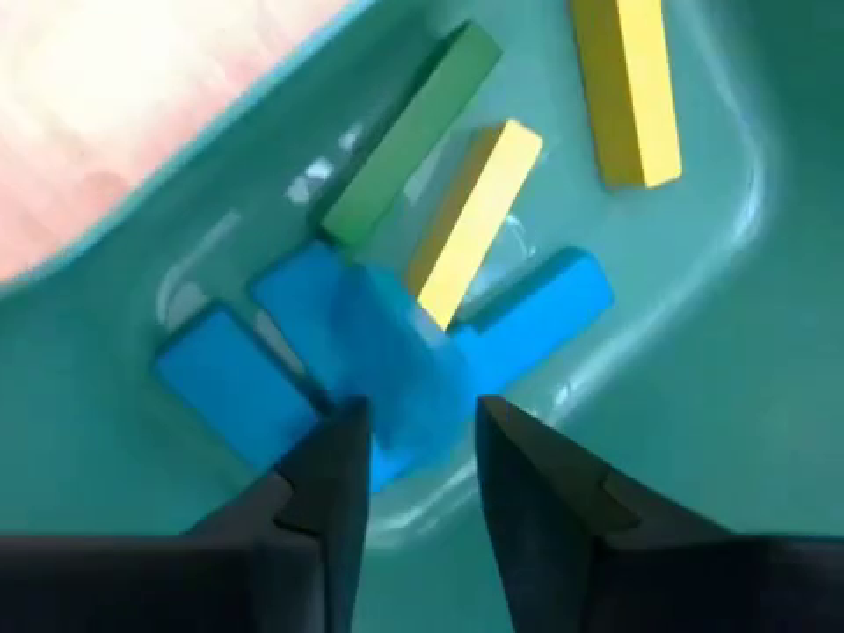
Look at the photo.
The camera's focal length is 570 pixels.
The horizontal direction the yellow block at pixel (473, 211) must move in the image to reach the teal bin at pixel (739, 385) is right.
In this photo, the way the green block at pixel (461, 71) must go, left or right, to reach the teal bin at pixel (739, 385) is right.
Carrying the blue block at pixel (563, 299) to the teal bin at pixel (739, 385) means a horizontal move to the right in the frame.
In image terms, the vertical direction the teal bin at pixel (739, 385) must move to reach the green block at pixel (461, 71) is up.
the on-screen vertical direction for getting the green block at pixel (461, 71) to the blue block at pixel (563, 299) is down
